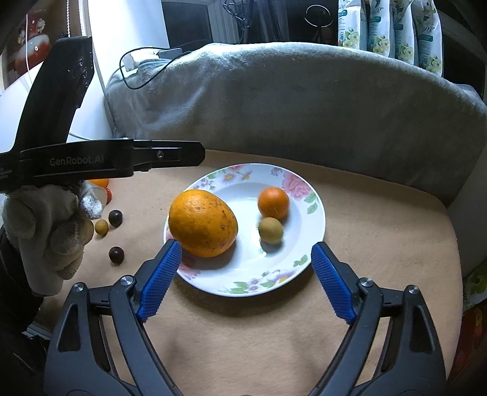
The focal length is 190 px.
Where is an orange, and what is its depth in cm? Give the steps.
Location: (273, 202)
Opposite edges: (258, 200), (289, 204)
Size in the image = √((289 − 258)² + (204 − 200)²) = 31 px
Physical size ≈ 3.5 cm
Distance from the camera = focal length × physical size ÷ size in the image = 190 × 3.5 ÷ 31 = 21.5 cm
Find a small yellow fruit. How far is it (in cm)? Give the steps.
Location: (271, 230)
Opposite edges: (270, 217), (270, 243)
Size in the image = 243 − 217 = 26 px
Physical size ≈ 2.7 cm
Distance from the camera = focal length × physical size ÷ size in the image = 190 × 2.7 ÷ 26 = 19.7 cm
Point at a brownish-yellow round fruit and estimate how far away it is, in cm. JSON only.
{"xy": [201, 221], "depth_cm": 16.0}
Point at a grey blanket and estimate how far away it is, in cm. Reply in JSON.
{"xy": [366, 113], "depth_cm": 18.2}
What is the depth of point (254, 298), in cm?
16.0
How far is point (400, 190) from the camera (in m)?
0.21
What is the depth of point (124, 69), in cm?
37.9
